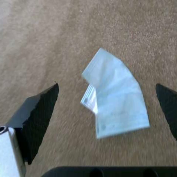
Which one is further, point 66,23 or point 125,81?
point 66,23

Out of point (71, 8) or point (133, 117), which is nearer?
point (133, 117)

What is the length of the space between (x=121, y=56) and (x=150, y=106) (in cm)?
9.3

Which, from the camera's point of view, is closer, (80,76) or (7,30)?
(80,76)

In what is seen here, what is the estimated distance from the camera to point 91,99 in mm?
236

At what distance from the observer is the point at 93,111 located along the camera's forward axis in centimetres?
23.1

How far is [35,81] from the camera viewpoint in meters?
0.296

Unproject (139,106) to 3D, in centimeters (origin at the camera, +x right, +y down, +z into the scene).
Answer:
(8.8, 2.3, 19.8)

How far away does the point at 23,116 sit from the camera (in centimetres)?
8.4

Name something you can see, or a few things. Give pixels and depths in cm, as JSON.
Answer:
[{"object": "packet", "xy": [116, 108], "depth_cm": 21.0}]

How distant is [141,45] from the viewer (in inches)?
9.14

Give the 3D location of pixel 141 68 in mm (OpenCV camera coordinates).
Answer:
(102, -29, 222)

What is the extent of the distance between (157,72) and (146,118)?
0.070 metres

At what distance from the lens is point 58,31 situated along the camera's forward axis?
1.031ft

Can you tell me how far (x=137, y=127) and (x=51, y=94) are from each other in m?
0.147

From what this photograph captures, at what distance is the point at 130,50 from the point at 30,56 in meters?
0.250

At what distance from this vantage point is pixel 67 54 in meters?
0.290

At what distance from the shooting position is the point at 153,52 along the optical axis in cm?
22.1
